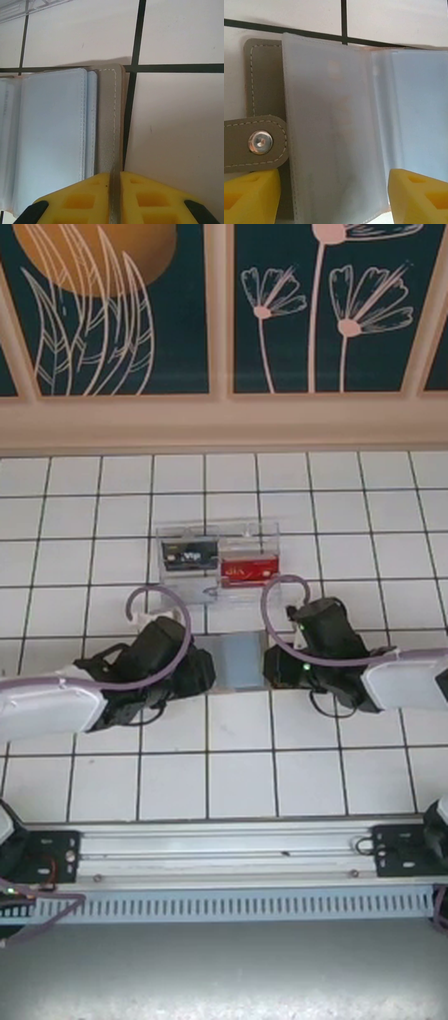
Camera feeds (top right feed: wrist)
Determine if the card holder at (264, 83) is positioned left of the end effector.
yep
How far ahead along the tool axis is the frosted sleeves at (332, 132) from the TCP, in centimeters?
2.4 centimeters
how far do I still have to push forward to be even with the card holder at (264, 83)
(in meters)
0.034 meters
